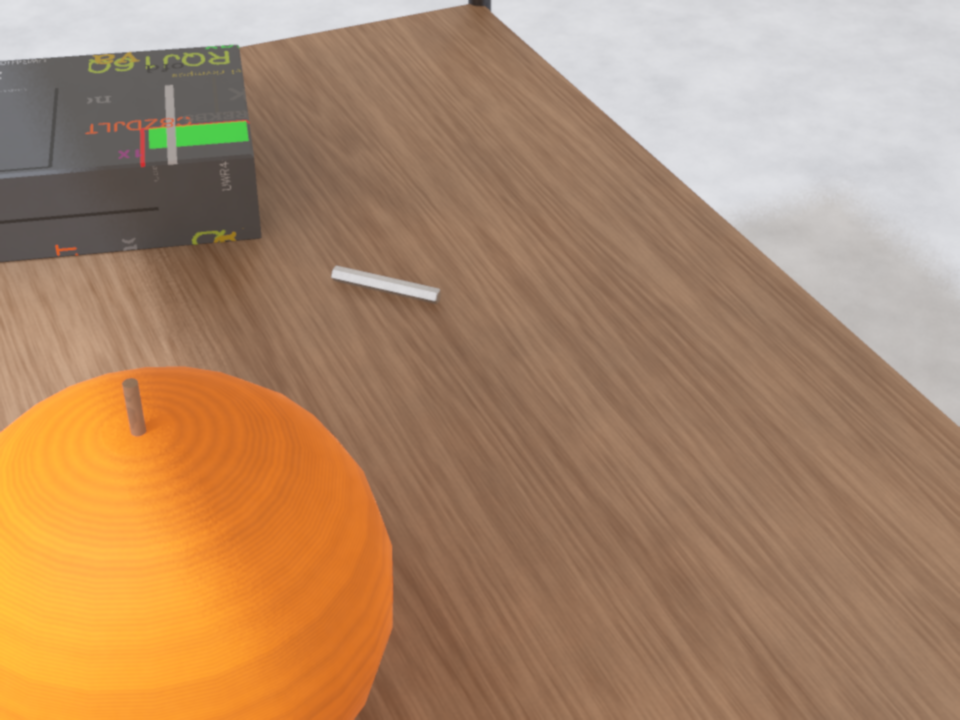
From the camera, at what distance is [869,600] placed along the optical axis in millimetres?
310

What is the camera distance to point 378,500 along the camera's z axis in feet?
1.09

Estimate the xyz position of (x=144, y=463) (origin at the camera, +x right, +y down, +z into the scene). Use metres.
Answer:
(-0.054, 0.017, 0.230)

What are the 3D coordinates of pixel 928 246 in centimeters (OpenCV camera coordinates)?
(29.2, -7.4, 93.7)

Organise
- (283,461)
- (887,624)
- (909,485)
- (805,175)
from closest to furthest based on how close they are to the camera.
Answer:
(283,461), (887,624), (909,485), (805,175)

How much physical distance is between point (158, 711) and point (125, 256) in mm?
213

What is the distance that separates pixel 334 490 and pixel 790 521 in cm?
12.9

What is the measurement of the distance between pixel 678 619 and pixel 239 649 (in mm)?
114

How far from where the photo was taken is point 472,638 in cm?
30.0

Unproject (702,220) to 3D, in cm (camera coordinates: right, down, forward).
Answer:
(6.6, -4.2, 42.9)

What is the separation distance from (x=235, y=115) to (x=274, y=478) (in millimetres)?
207

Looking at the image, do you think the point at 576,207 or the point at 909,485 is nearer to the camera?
the point at 909,485

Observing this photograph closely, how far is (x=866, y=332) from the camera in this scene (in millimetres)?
862

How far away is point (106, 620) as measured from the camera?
0.716 feet

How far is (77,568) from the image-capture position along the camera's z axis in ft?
0.72

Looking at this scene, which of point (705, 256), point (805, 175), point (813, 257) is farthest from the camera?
point (805, 175)

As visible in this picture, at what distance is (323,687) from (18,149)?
22.5cm

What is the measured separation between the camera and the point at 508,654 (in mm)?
296

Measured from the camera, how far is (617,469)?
342 mm

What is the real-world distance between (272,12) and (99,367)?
0.89 m

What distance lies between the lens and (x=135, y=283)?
0.40 meters

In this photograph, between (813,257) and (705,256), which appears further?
(813,257)
